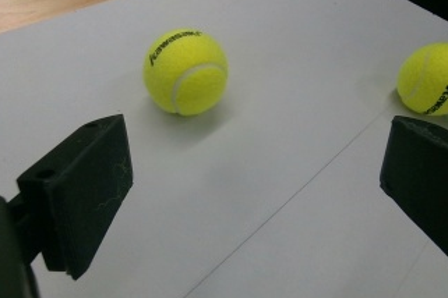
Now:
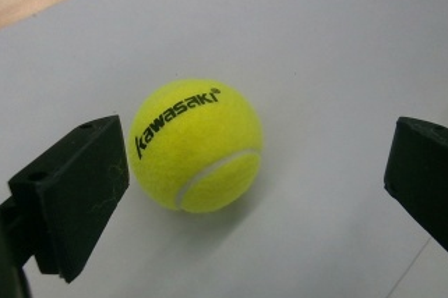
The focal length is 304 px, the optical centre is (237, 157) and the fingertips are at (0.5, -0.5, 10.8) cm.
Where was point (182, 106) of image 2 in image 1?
[179, 35]
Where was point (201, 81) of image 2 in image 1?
[189, 28]
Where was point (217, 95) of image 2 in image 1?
[200, 33]
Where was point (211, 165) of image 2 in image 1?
[195, 67]
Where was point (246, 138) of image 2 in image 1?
[216, 58]
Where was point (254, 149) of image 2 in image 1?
[222, 68]
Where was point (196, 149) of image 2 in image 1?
[186, 56]
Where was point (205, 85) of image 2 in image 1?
[192, 29]
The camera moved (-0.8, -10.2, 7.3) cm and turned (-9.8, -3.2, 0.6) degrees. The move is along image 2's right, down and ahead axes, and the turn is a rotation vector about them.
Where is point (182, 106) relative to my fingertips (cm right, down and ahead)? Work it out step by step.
In image 1: (179, 35)
Lens distortion: small
Without the rotation = (179, 35) rotated by (9.8, 3.2, -0.6) degrees = (190, -28)
Parallax in y = -28 − 106 = -134 px
Pixels from centre = -28 − 157 = -185 px
Depth = (focal length × move down − pixels from centre × move ahead) / parallax = (304 × (-10.2) − (-185) × 7.3) / (-134) = (-3100.8 − (-1350.5)) / (-134) = -1750.3 / (-134) = 13.1 cm
Right of the camera = (x − centre x) × depth / focal length = (182 − 237) × 13.1 / 304 = -2.4 cm
Down from the camera = (y − centre y) × depth / focal length = (106 − 157) × 13.1 / 304 = -2.2 cm
Offset = (right, down, depth) − fingertips = (-2.4, -2.2, 13.1) − (0.5, -0.5, 10.8) = (-2.9, -1.7, 2.3) cm
Would closing now pinch that exact spot? no
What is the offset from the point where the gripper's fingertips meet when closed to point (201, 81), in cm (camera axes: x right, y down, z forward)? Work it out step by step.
In image 1: (189, 28)
Lens distortion: small
Without the rotation = (189, 28) rotated by (9.8, 3.2, -0.6) degrees = (201, -37)
Parallax in y = -37 − 81 = -118 px
Pixels from centre = -37 − 157 = -194 px
Depth = (focal length × move down − pixels from centre × move ahead) / parallax = (304 × (-10.2) − (-194) × 7.3) / (-118) = (-3100.8 − (-1416.2)) / (-118) = -1684.6 / (-118) = 14.3 cm
Right of the camera = (x − centre x) × depth / focal length = (201 − 237) × 14.3 / 304 = -1.7 cm
Down from the camera = (y − centre y) × depth / focal length = (81 − 157) × 14.3 / 304 = -3.6 cm
Offset = (right, down, depth) − fingertips = (-1.7, -3.6, 14.3) − (0.5, -0.5, 10.8) = (-2.2, -3.1, 3.5) cm
Would closing now pinch that exact spot? no
